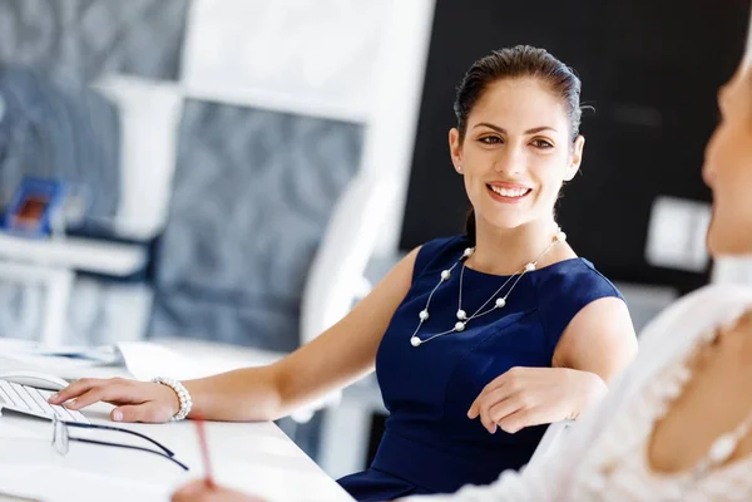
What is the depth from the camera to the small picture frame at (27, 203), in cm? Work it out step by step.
Edge pixels: (44, 177), (22, 235)
Physical size across the line of sight ≈ 13.9 cm
Size in the image = √((44 - 22)² + (235 - 177)²) = 62 px
Focal length ≈ 1850 px
Distance = focal length · physical size / size in the image = 1850 · 13.9 / 62 = 414.8 cm
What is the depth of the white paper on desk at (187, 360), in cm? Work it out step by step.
Edge pixels: (122, 358), (277, 358)
Physical size across the line of sight ≈ 19.9 cm
Size in the image = 277 - 122 = 155 px
Distance = focal length · physical size / size in the image = 1850 · 19.9 / 155 = 237.5 cm
